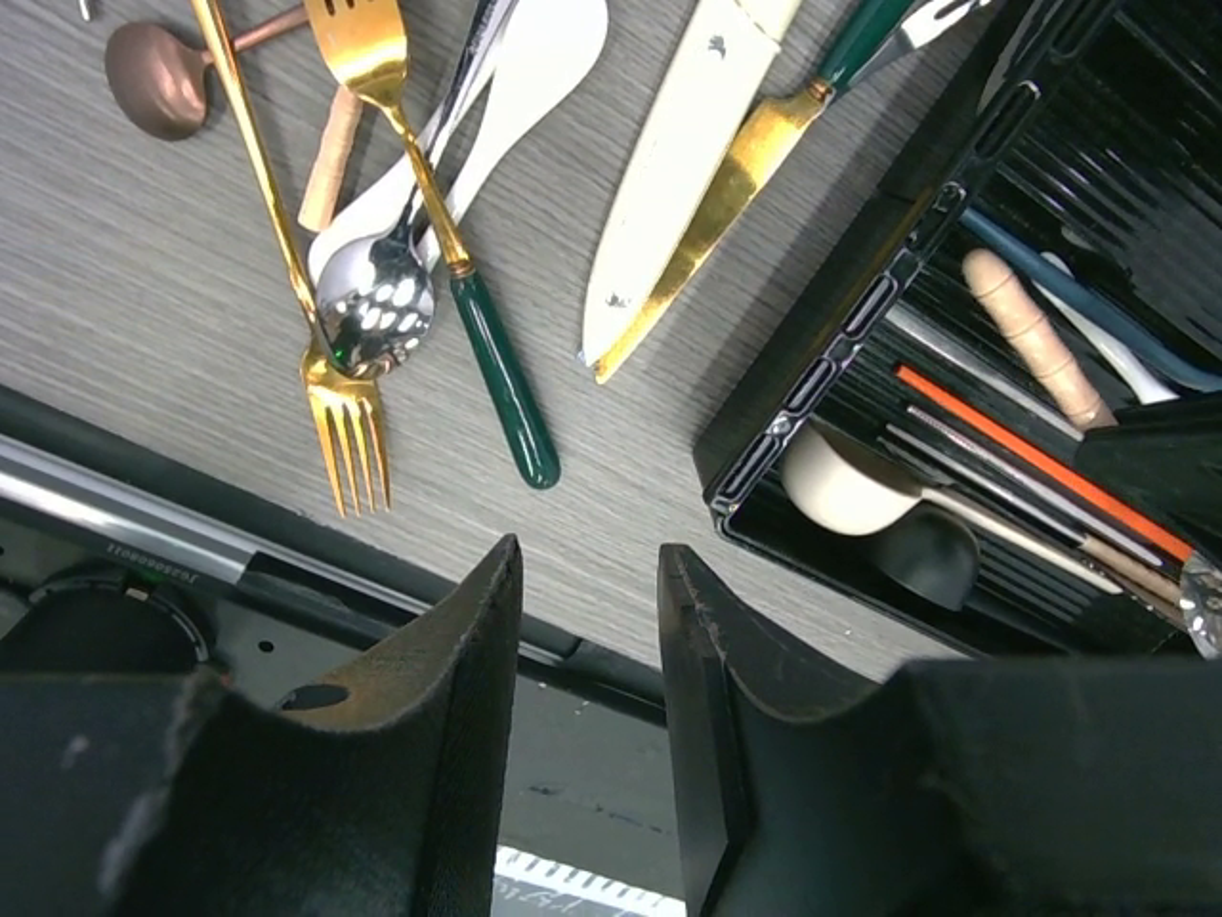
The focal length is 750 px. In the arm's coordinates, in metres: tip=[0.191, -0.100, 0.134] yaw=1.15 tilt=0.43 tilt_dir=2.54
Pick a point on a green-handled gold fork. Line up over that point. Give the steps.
Green-handled gold fork: at (346, 405)
Going straight down, the gripper lands at: (571, 358)
Error right in the picture ≈ -0.078 m
Error up in the picture ≈ -0.014 m
Picture right, in the arm's axes = (cos(yaw), sin(yaw)) = (cos(1.15), sin(1.15)) = (0.408, 0.913)
Picture up, in the arm's axes = (-sin(yaw), cos(yaw)) = (-0.913, 0.408)
Move = error right · picture right + error up · picture up = -0.078 · (0.408, 0.913) + (-0.014) · (-0.913, 0.408) = (-0.019, -0.077) m
Goal = tip + move = (0.191, -0.100) + (-0.019, -0.077) = (0.172, -0.177) m
Length of the move = √((-0.019)² + (-0.077)²) = 0.079 m
Lined up before moving (within 0.02 m)? 0.079 ≥ 0.02, so no
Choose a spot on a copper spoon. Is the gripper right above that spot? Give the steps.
Copper spoon: at (155, 75)
Going straight down, the gripper lands at: (571, 358)
Error right in the picture ≈ -0.114 m
Error up in the picture ≈ 0.088 m
Picture right, in the arm's axes = (cos(yaw), sin(yaw)) = (cos(1.15), sin(1.15)) = (0.408, 0.913)
Picture up, in the arm's axes = (-sin(yaw), cos(yaw)) = (-0.913, 0.408)
Move = error right · picture right + error up · picture up = -0.114 · (0.408, 0.913) + 0.088 · (-0.913, 0.408) = (-0.127, -0.068) m
Goal = tip + move = (0.191, -0.100) + (-0.127, -0.068) = (0.064, -0.168) m
Length of the move = √((-0.127)² + (-0.068)²) = 0.144 m
Lined up (within 0.02 m)? 0.144 ≥ 0.02, so no
